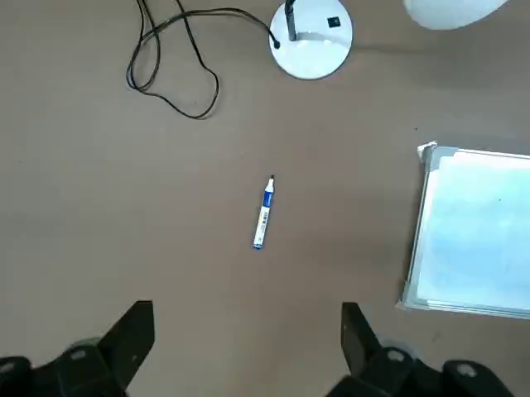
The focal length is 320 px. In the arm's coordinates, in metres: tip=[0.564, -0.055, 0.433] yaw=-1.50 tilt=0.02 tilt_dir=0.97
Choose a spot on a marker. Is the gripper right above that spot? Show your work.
Marker: at (269, 189)
Where the gripper would land: (269, 204)
Offset right in the image ≈ 0.000 m
Offset up in the image ≈ 0.026 m
Image right, in the arm's axes = (cos(yaw), sin(yaw)) = (cos(-1.50), sin(-1.50)) = (0.071, -0.997)
Image up, in the arm's axes = (-sin(yaw), cos(yaw)) = (0.997, 0.071)
Move = offset right × image right + offset up × image up = 0.000 × (0.071, -0.997) + 0.026 × (0.997, 0.071) = (0.026, 0.002) m
Goal = tip + move = (0.564, -0.055) + (0.026, 0.002) = (0.590, -0.053) m
Distance to move = √(0.026² + 0.002²) = 0.026 m
Lined up (within 0.02 m)? 0.026 ≥ 0.02, so no
